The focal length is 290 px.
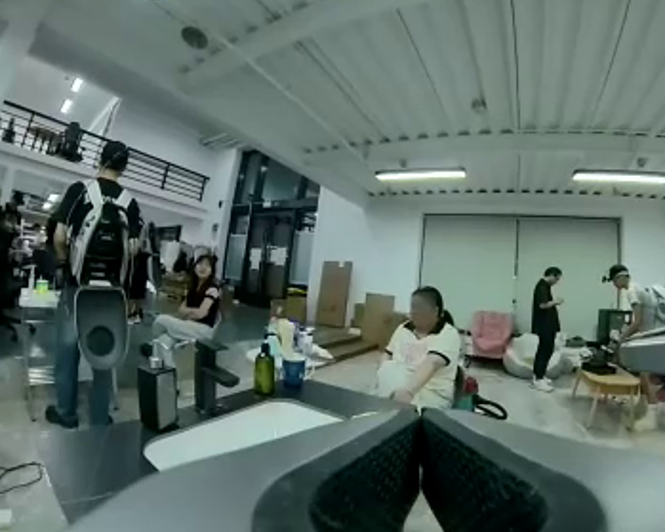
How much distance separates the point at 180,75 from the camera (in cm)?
250.4

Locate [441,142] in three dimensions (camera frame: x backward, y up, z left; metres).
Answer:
(-2.972, 1.440, -1.180)

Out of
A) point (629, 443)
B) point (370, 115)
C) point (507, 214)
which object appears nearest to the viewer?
point (629, 443)

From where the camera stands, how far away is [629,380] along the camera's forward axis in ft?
5.08

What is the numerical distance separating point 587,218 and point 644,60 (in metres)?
3.20

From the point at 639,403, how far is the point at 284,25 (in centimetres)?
417.0

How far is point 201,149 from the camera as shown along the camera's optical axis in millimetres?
5918

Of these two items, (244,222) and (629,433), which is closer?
(629,433)

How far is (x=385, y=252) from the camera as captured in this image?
16.983 feet

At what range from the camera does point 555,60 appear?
4.639 feet

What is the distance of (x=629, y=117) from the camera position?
5.101 ft

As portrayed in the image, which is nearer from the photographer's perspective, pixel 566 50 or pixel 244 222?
pixel 566 50

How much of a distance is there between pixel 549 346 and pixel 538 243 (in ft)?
6.14

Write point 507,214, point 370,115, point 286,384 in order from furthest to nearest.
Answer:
point 507,214 > point 370,115 > point 286,384

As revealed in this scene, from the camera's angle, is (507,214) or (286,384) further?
(507,214)

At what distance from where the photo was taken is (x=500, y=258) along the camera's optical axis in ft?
13.82

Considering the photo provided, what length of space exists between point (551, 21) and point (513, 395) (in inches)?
141.13

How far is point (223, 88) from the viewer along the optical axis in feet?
8.99

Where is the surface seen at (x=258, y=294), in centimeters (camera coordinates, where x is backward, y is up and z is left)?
(-604.2, -57.6, 152.3)

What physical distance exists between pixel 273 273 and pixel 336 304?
139.6cm

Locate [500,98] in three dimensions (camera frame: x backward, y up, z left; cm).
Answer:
(-204.3, 153.0, -140.0)

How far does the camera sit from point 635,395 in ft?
4.83

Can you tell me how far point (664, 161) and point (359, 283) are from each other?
5101 mm
